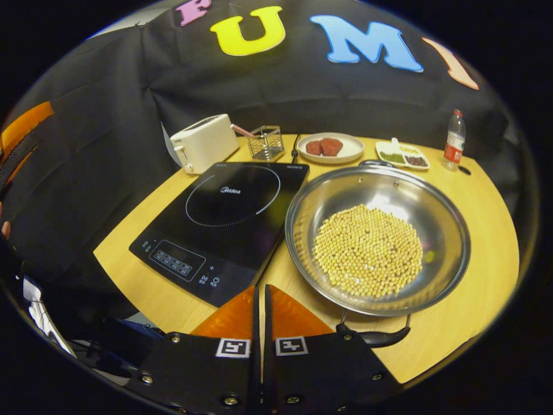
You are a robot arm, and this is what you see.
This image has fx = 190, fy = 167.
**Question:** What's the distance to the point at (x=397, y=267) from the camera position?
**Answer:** Its depth is about 21.9 cm.

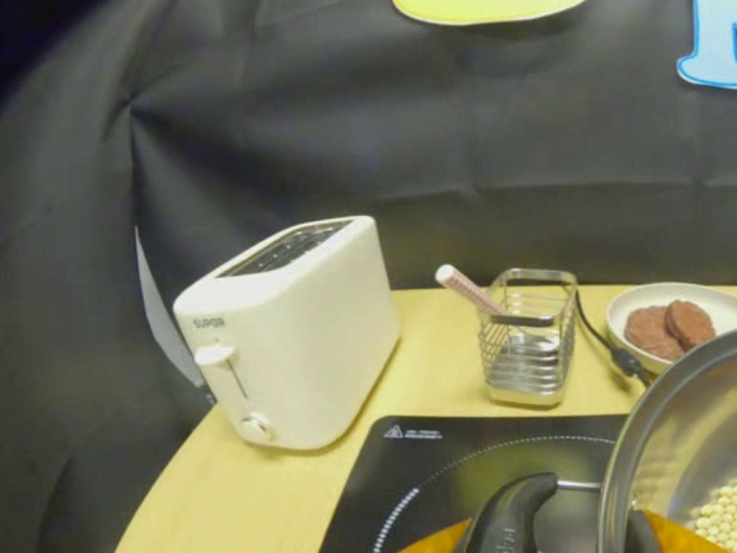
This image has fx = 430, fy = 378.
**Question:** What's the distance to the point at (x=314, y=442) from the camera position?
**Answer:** Its depth is about 35.5 cm.

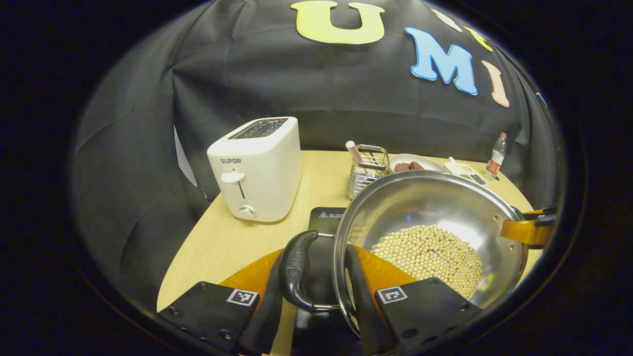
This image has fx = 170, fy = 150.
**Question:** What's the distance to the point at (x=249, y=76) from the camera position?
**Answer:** Its depth is about 43.4 cm.

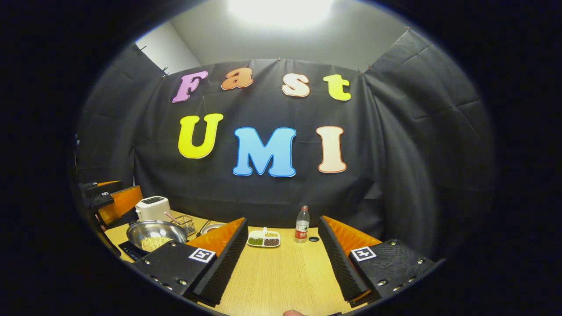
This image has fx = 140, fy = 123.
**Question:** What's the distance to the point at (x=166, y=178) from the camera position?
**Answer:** Its depth is about 74.6 cm.

